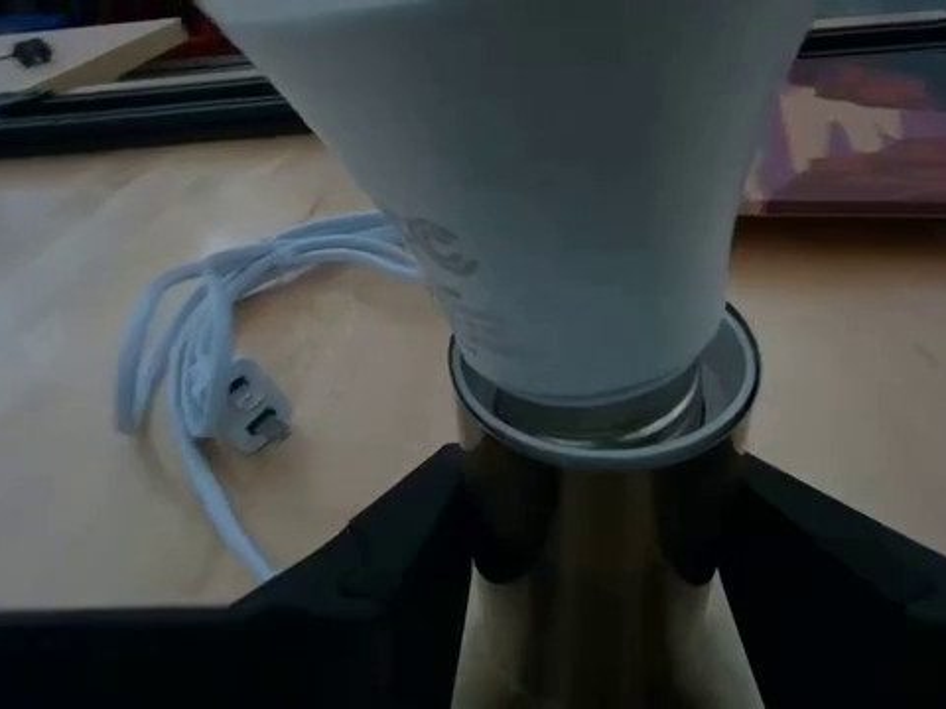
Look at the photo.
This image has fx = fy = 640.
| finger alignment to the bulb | left 1 cm and up 6 cm |
